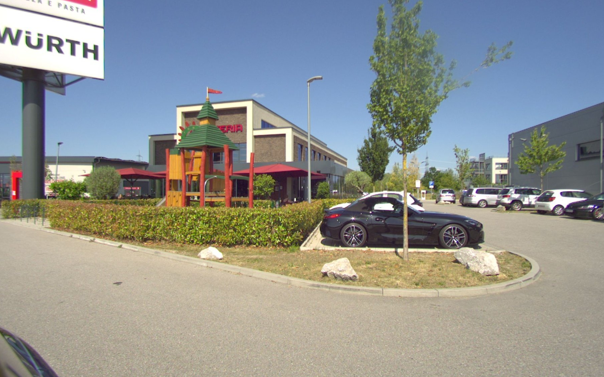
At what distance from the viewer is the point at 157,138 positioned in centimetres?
3255

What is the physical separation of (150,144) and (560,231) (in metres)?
32.3

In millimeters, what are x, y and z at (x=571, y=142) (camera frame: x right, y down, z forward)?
(19144, -3148, 24180)

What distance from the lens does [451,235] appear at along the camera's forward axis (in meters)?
8.34

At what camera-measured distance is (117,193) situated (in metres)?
17.4

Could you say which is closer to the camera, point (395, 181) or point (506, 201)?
point (506, 201)

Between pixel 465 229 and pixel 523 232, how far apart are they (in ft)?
17.4

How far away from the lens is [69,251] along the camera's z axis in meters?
8.74

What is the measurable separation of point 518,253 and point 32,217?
1025 inches

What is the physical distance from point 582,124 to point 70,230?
1202 inches

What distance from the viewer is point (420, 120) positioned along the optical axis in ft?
23.3

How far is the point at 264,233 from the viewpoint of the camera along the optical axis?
8824 mm

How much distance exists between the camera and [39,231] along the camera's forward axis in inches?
548

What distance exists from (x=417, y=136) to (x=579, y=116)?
24.2 m

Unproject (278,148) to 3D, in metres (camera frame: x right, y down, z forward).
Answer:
(-2.04, -3.35, 29.05)

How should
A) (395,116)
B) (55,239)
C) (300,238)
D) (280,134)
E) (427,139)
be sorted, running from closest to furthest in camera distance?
1. (427,139)
2. (395,116)
3. (300,238)
4. (55,239)
5. (280,134)

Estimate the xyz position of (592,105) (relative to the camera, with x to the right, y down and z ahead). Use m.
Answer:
(18.91, -5.23, 22.21)

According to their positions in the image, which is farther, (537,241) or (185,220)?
(537,241)

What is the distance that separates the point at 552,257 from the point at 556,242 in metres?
2.52

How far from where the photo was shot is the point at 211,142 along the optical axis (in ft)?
40.9

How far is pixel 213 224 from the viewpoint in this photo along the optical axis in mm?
9016

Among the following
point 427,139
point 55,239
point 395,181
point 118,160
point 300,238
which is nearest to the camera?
point 427,139

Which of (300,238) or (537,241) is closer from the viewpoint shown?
(300,238)
